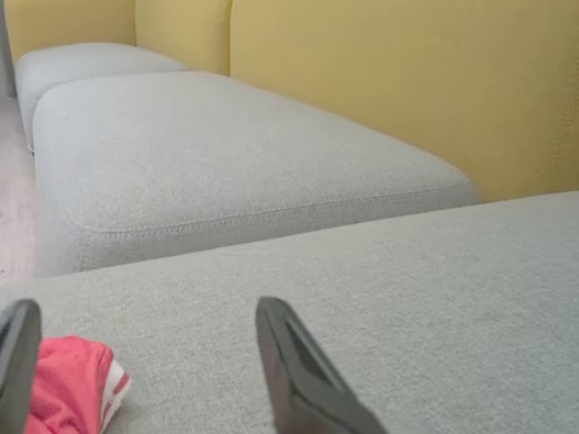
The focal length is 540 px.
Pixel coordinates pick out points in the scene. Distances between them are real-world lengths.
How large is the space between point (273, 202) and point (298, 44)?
2.429ft

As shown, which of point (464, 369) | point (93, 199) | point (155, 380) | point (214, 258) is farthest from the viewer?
point (93, 199)

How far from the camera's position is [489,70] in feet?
2.75

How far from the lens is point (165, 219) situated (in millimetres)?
602

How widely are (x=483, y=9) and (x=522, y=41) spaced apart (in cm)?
8.4

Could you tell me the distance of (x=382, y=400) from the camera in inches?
10.72

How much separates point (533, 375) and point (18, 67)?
8.523 ft

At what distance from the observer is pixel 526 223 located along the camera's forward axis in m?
0.53

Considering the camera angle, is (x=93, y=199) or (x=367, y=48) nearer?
(x=93, y=199)

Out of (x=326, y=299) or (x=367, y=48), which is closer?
(x=326, y=299)

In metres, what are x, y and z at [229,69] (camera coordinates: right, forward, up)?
(-0.186, 1.695, 0.447)

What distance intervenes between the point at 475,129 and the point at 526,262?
0.47 meters

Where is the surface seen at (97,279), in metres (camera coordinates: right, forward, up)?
(-0.146, 0.395, -0.048)

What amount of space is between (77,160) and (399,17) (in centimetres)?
58.5

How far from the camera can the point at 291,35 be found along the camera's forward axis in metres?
1.32

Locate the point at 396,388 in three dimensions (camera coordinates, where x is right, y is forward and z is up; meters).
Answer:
(0.052, 0.281, -0.086)

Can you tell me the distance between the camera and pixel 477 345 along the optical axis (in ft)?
1.06

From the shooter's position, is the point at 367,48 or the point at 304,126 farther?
the point at 367,48

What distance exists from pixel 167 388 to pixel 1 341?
0.20 meters

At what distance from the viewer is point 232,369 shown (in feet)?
0.93

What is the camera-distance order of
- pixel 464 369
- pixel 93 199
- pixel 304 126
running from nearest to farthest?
pixel 464 369
pixel 93 199
pixel 304 126

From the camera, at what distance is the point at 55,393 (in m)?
0.22

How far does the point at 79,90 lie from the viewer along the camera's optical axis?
4.015 feet
